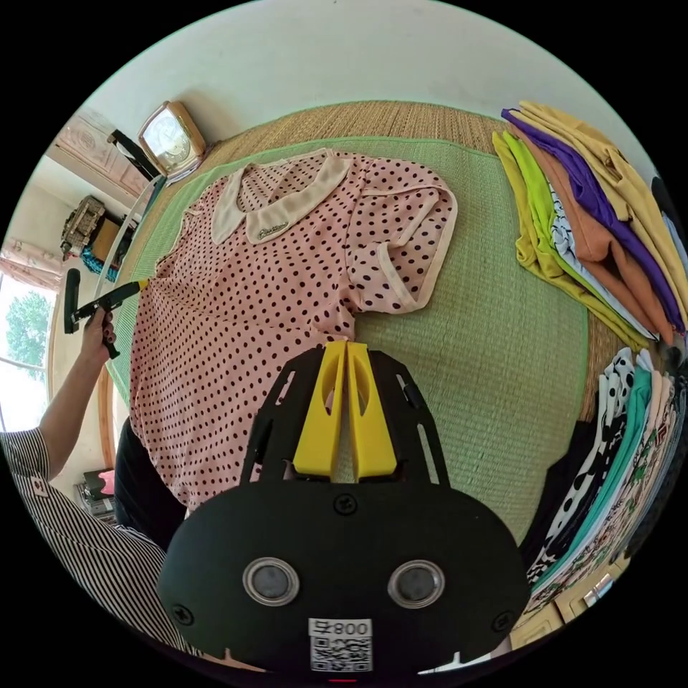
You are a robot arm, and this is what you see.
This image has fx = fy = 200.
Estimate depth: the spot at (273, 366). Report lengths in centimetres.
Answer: 20.5
